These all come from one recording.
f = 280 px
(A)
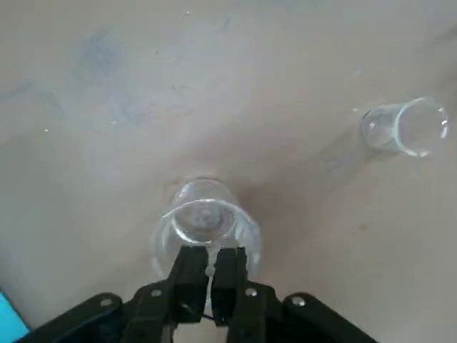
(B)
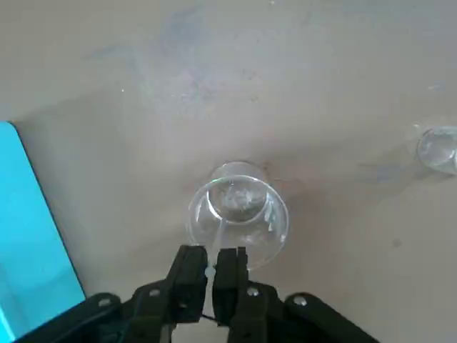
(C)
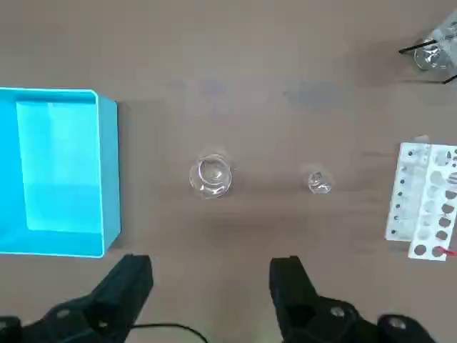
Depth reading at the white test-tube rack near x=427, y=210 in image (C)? 0.515 metres
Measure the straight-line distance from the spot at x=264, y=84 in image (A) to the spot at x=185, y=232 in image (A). 0.173 metres
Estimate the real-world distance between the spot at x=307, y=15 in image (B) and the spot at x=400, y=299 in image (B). 0.335 metres
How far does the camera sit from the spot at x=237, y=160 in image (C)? 0.607 metres
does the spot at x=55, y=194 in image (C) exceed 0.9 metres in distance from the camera No
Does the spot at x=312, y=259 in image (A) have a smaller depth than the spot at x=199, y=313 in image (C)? Yes
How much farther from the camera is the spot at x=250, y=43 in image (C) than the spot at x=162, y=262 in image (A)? 0.271 metres
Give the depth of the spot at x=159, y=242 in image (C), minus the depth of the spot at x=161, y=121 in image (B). 0.350 metres
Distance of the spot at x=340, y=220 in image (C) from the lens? 0.624 metres
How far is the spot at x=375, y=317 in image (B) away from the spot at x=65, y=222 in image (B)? 0.386 metres
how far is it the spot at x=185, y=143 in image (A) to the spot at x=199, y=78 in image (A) 0.065 metres
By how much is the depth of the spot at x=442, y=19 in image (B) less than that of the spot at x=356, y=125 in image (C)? 0.320 metres
